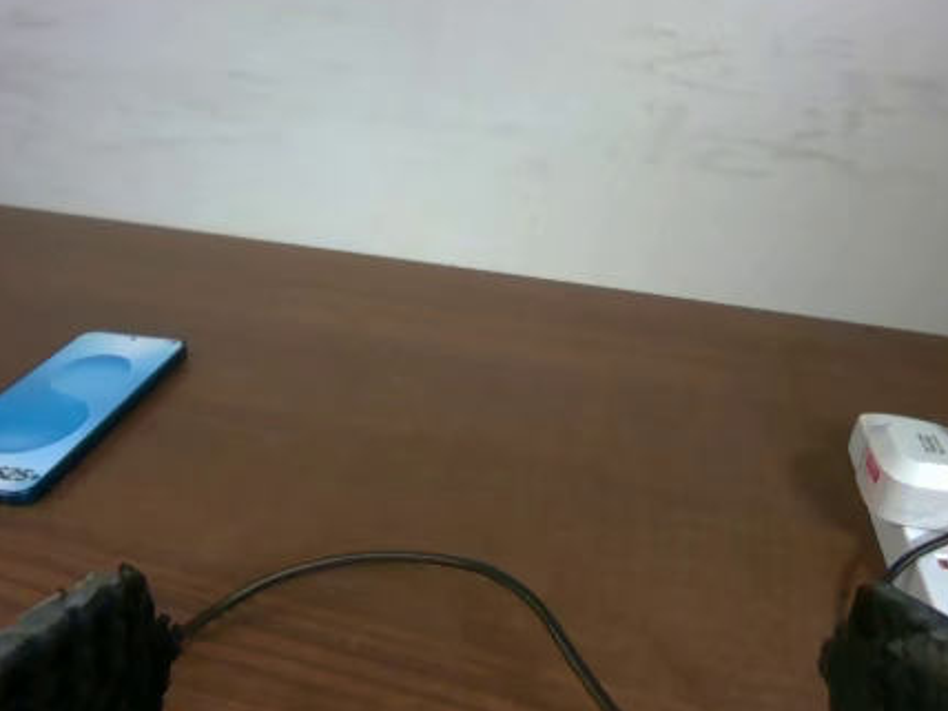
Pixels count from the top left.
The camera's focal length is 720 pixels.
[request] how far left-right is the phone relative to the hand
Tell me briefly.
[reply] Maybe 10.1 inches left.
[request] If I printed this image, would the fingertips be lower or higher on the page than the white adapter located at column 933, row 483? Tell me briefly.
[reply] In the image, the fingertips appear lower than the white adapter located at column 933, row 483.
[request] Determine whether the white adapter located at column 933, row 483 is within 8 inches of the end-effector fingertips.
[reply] no
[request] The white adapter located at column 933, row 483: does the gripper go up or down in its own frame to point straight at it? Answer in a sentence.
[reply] You'd move down.
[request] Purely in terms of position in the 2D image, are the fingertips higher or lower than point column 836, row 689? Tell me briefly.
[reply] The fingertips are higher in the 2D image.
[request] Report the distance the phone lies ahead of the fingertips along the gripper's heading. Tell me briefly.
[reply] Looks like 9.3 inches.
